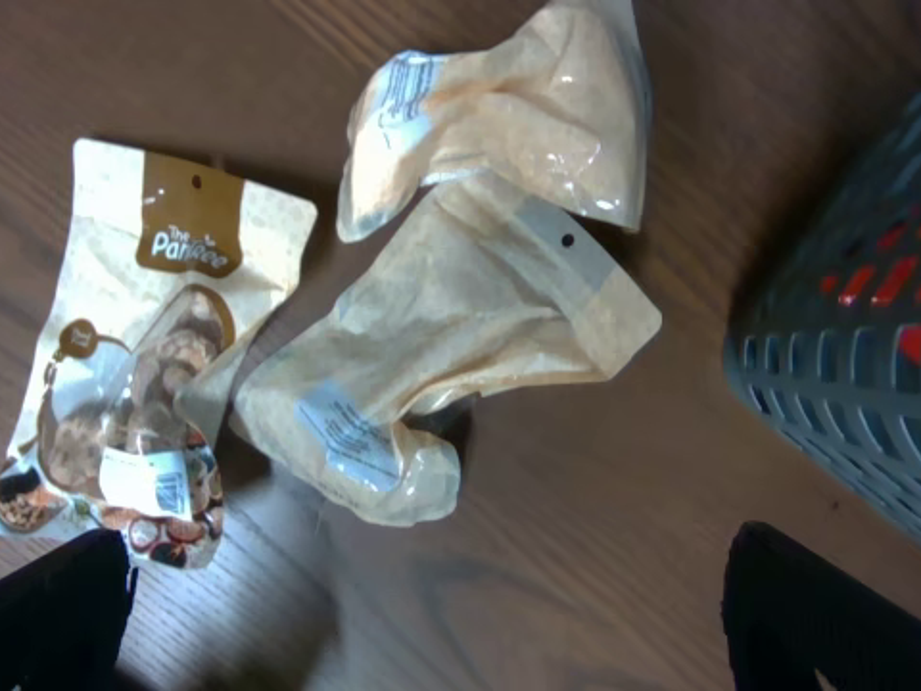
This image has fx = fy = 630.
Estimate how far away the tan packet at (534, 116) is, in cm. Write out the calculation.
Actual size ~ 16.4 cm
Opposite edges: (349, 125), (648, 112)
Size in the image = sqrt((648 - 349)**2 + (125 - 112)**2) = 299 px
Depth = focal length * actual size / size in the image = 630 * 16.4 / 299 = 34.6 cm
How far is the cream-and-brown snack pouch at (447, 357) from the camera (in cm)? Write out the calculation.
Actual size ~ 20.2 cm
Opposite edges: (319, 486), (578, 227)
Size in the image = sqrt((578 - 319)**2 + (486 - 227)**2) = 366 px
Depth = focal length * actual size / size in the image = 630 * 20.2 / 366 = 34.8 cm
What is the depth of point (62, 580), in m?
0.08
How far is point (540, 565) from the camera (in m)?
0.38
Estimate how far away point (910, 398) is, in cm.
21.2
